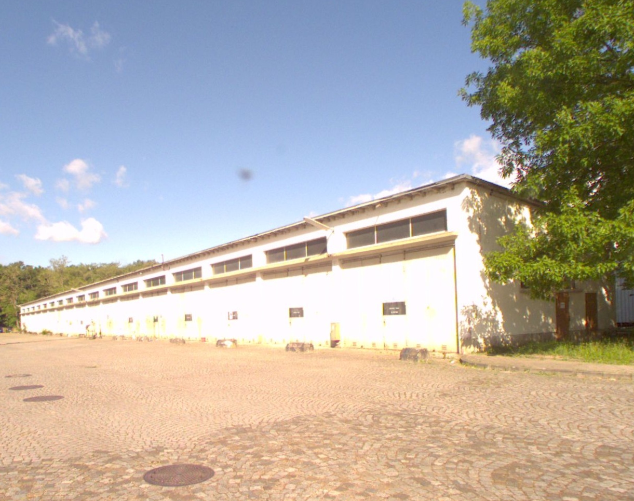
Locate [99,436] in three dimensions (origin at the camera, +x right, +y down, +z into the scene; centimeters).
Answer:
(-297, 248, 626)

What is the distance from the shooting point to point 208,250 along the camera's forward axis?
30.2 meters

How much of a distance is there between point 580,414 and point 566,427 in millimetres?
1019

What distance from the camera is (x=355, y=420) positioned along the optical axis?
7.32m

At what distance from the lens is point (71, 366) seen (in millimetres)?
16859

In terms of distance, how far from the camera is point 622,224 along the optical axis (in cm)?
1219

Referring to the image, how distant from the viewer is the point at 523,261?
48.1ft

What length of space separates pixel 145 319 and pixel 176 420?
3466 centimetres

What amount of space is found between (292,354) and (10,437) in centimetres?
1335

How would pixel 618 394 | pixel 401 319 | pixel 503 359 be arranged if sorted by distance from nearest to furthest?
1. pixel 618 394
2. pixel 503 359
3. pixel 401 319

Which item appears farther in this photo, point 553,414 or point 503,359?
point 503,359

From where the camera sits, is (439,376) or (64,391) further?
(439,376)

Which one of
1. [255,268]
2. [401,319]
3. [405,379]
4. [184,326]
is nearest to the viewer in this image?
[405,379]

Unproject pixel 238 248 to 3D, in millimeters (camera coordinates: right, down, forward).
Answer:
(-4552, -135, 28131)

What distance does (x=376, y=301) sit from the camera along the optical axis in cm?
2013

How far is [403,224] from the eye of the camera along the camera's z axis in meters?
19.5

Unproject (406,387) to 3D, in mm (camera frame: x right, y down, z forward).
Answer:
(1815, 2843, 10719)

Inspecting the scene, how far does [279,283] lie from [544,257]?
14.0 meters

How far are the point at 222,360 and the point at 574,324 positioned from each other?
13.4 meters

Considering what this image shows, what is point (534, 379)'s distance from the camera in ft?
38.8

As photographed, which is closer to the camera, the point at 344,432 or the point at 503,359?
the point at 344,432

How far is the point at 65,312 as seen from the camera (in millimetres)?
62569

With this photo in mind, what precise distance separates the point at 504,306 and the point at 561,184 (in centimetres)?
488
